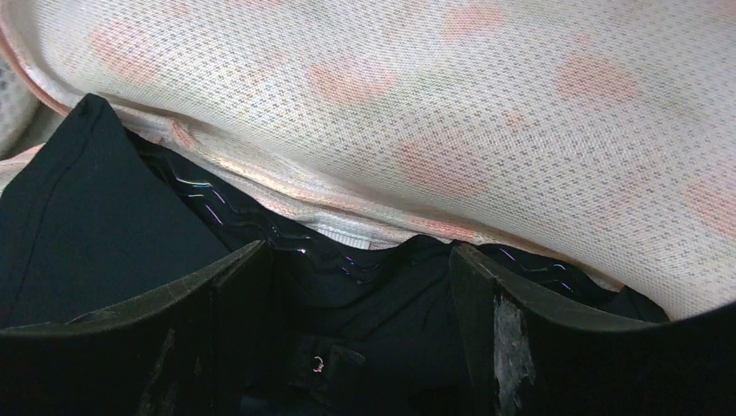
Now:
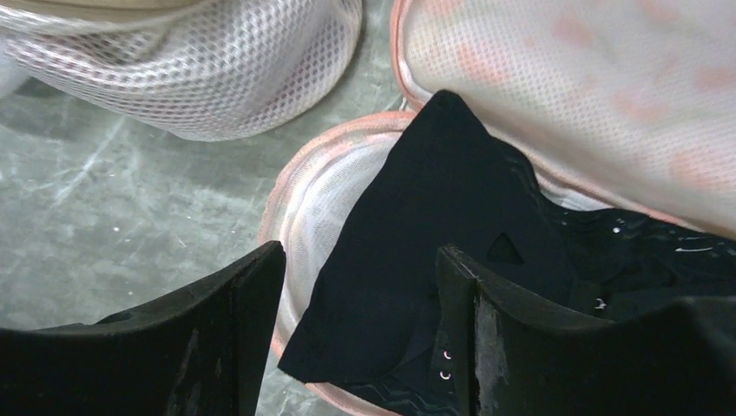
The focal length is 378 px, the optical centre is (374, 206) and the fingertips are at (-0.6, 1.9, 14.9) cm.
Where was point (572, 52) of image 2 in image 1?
[246, 16]
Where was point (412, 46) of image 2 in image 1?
[43, 44]
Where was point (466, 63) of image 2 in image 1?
[106, 58]
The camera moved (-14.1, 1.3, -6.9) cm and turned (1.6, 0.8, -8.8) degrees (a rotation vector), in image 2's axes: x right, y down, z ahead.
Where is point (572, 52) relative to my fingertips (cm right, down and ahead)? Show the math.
Match in image 1: (246, 16)
Lens distortion: small
Corrected for the turn = (246, 16) rotated by (-1.6, -0.8, 8.8) degrees = (272, 11)
Shift in x = 272 - 572 = -300 px
Pixels from centre = 272 - 374 = -102 px
Depth = (focal length · move right - pixels from centre · move ahead) / shift = (378 · (-14.1) - (-102) · (-6.9)) / (-300) = (-5329.8 - 703.8) / (-300) = -6033.6 / (-300) = 20.1 cm
Right of the camera = (x - centre x) · depth / focal length = (572 - 374) · 20.1 / 378 = 10.5 cm
Down from the camera = (y - centre y) · depth / focal length = (52 - 206) · 20.1 / 378 = -8.2 cm
From the fingertips = (right, down, depth) - fingertips = (10.5, -8.2, 20.1) - (-0.6, 1.9, 14.9) = (11.1, -10.1, 5.2) cm
Would the fingertips close on that exact spot? no
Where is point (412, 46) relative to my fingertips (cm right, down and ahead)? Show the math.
Match in image 1: (43, 44)
Lens distortion: small
Corrected for the turn = (43, 44) rotated by (-1.6, -0.8, 8.8) degrees = (66, 6)
Shift in x = 66 - 412 = -346 px
Pixels from centre = 66 - 374 = -308 px
Depth = (focal length · move right - pixels from centre · move ahead) / shift = (378 · (-14.1) - (-308) · (-6.9)) / (-346) = (-5329.8 - 2125.2) / (-346) = -7455 / (-346) = 21.5 cm
Right of the camera = (x - centre x) · depth / focal length = (412 - 374) · 21.5 / 378 = 2.2 cm
Down from the camera = (y - centre y) · depth / focal length = (46 - 206) · 21.5 / 378 = -9.1 cm
From the fingertips = (right, down, depth) - fingertips = (2.2, -9.1, 21.5) - (-0.6, 1.9, 14.9) = (2.8, -11.0, 6.6) cm
Would the fingertips close on that exact spot? no
